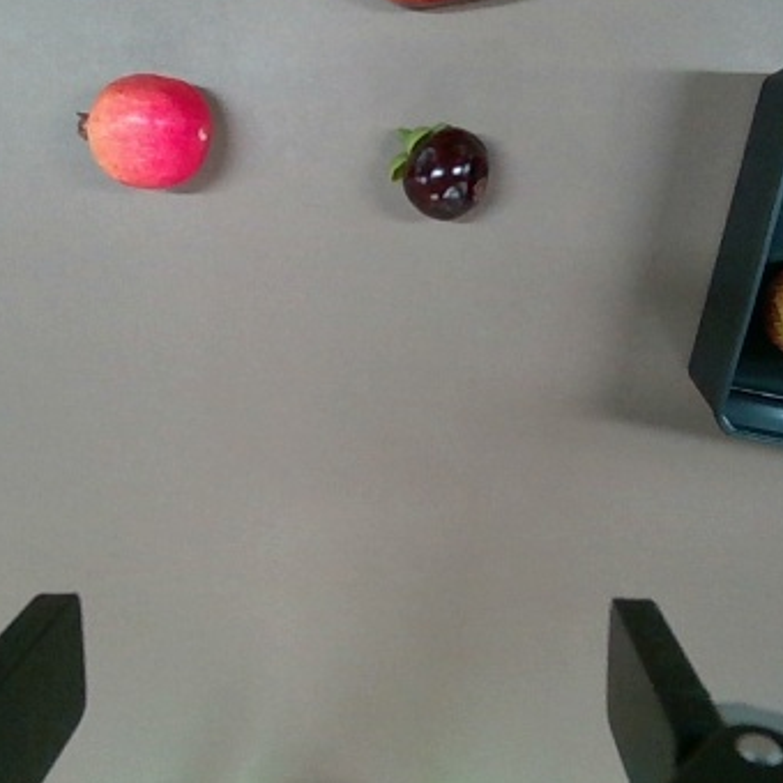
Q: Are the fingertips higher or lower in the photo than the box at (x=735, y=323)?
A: Lower
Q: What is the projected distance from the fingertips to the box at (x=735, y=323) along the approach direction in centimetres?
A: Around 38.9 centimetres
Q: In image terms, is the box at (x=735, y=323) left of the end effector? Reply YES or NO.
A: NO
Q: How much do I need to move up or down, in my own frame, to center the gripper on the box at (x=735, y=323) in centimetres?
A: 1.8 centimetres up
